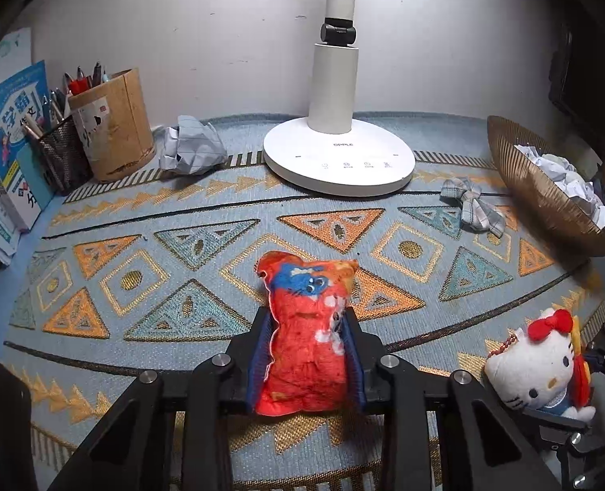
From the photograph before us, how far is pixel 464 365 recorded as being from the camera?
4.26 inches

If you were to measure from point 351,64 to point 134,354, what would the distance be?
0.292 metres

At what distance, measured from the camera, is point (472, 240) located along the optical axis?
174 mm

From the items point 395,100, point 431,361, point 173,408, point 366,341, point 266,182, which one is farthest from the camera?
point 395,100

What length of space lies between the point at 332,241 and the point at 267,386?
10.5cm

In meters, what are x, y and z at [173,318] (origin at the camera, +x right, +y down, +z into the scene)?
(-0.075, 0.042, 0.126)

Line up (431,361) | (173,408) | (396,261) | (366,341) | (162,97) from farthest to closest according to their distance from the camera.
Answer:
(162,97) → (396,261) → (431,361) → (366,341) → (173,408)

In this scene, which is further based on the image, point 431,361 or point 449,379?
point 431,361

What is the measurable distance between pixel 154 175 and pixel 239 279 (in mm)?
171

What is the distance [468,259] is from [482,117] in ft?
1.120

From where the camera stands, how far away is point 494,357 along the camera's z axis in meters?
0.103

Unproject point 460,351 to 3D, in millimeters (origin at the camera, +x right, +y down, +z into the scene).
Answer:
(93, 62, 114)

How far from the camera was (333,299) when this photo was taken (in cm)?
10.9

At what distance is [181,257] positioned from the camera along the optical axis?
0.155 meters

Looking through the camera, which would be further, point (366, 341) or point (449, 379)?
point (366, 341)

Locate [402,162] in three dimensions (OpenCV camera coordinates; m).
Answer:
(0.096, -0.080, 0.214)

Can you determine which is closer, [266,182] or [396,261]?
[396,261]

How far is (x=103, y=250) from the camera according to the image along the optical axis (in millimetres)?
155

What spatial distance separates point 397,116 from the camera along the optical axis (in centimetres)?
30.9

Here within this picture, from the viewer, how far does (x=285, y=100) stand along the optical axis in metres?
0.281

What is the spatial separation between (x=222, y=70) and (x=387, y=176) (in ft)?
0.767

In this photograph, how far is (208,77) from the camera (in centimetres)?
23.8

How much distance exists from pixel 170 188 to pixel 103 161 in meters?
0.106
